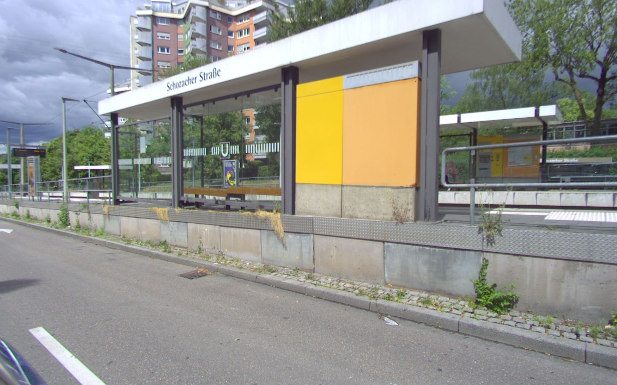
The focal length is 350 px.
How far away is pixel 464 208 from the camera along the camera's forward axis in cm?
600

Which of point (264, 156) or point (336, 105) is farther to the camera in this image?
point (264, 156)

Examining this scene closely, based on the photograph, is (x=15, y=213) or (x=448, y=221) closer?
(x=448, y=221)

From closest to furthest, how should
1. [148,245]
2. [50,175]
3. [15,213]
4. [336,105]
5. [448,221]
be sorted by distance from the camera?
1. [448,221]
2. [336,105]
3. [148,245]
4. [15,213]
5. [50,175]

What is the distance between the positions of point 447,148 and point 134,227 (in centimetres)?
831

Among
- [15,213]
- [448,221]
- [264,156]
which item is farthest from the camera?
[264,156]

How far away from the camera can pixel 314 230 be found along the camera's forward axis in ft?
17.9

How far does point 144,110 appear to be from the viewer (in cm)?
966

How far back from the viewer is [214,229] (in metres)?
7.05

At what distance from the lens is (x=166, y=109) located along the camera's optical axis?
9502mm

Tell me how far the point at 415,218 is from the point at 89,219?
11143 millimetres

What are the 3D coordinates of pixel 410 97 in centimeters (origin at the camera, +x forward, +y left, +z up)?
(446, -128, 117)

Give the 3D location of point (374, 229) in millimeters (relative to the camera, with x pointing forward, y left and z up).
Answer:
(4792, -888, -485)

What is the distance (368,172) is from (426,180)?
0.75 meters

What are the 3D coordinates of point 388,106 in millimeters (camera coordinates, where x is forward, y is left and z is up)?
(4650, -1049, 1098)

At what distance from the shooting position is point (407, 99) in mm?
4479

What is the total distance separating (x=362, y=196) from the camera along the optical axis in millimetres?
4961

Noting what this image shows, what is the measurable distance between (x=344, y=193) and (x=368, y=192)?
15.2 inches

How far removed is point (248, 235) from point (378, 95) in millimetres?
3325

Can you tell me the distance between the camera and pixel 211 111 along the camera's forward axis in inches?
391

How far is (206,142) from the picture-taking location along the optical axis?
36.8 metres

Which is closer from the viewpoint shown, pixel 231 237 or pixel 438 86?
pixel 438 86

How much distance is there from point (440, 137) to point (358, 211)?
4.68 feet
